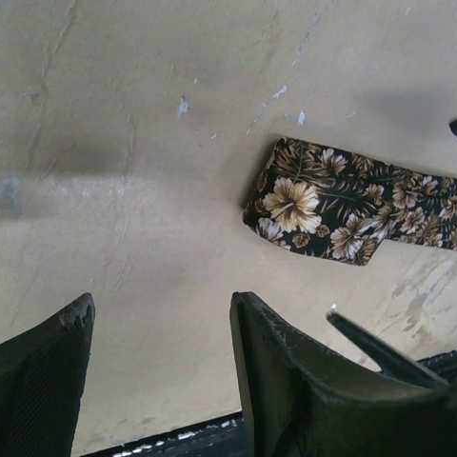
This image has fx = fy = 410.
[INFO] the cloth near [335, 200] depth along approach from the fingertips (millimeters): 62
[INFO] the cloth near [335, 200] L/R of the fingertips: right
